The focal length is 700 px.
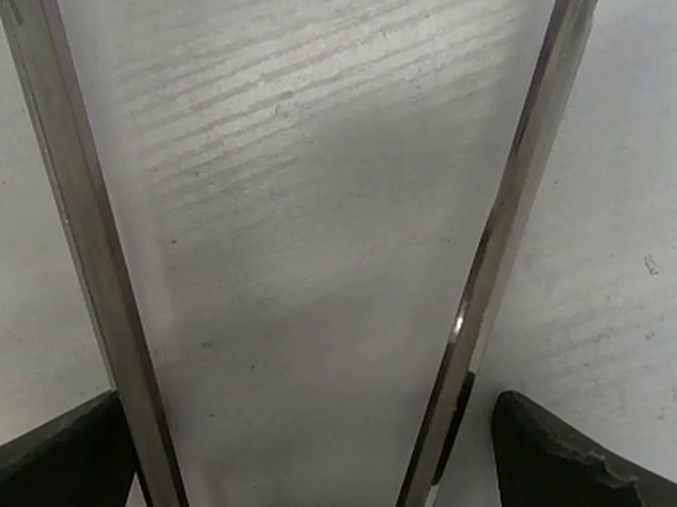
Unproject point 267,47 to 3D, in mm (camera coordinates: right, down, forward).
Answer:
(-13, -39, 137)

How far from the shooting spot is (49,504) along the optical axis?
0.105m

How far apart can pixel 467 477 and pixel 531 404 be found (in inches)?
1.05

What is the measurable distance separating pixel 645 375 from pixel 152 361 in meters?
0.104

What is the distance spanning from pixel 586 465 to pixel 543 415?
1.10 inches

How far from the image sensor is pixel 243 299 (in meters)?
0.144

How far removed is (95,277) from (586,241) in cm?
10.0

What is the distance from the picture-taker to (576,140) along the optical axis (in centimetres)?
13.8

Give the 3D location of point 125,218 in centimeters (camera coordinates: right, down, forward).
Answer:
(-4.3, -0.7, 14.3)

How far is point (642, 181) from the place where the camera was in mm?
139

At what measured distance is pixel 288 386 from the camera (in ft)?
0.482

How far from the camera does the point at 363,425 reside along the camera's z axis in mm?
148

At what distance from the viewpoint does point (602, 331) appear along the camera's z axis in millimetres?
144

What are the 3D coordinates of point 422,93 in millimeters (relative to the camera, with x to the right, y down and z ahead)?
(16, -30, 138)

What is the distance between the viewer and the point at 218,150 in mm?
140

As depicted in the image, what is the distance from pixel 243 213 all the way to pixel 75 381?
0.170 ft

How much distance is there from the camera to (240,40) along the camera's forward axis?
0.450 feet

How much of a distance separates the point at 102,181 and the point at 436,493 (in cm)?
9.6
